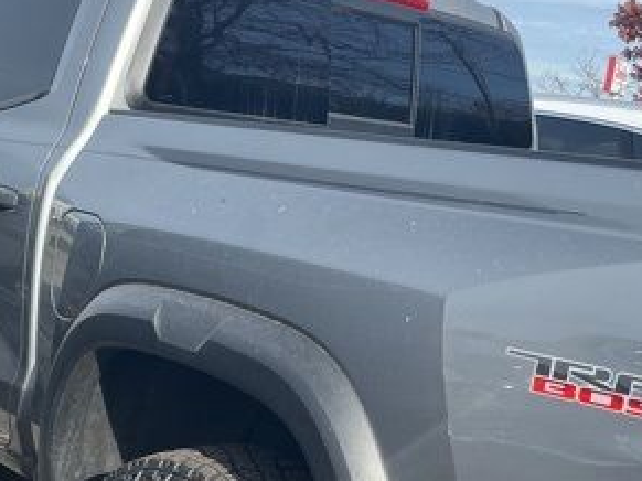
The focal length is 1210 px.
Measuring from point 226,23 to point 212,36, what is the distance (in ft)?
0.19

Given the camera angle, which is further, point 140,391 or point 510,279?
point 140,391

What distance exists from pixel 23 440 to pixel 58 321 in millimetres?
397

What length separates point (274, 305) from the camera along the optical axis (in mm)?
2245

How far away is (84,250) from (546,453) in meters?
1.29

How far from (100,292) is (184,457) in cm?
45

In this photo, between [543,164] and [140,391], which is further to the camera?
[140,391]

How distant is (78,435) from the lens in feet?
9.19

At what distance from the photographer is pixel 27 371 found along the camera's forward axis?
2921mm

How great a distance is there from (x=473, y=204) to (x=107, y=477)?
1.08 meters

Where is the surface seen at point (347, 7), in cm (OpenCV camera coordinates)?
(8, -66, 354)

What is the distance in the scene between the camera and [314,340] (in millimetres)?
2172

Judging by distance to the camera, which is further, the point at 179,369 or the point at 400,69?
the point at 400,69

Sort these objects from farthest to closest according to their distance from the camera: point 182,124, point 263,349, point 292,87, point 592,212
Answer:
1. point 292,87
2. point 182,124
3. point 263,349
4. point 592,212

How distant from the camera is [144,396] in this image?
9.31ft

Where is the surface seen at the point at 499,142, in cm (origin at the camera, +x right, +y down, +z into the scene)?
(61, -33, 418)

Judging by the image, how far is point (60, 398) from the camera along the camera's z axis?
2.75 metres

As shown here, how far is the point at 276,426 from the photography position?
2.58 m

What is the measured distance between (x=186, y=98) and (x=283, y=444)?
99 cm

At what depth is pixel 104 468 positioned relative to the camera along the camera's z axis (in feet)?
9.44

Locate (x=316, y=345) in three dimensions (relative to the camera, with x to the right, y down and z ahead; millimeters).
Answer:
(-8, 188, 2166)

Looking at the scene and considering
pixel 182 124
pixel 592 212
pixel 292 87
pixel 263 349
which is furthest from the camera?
pixel 292 87

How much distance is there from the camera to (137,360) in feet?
9.00
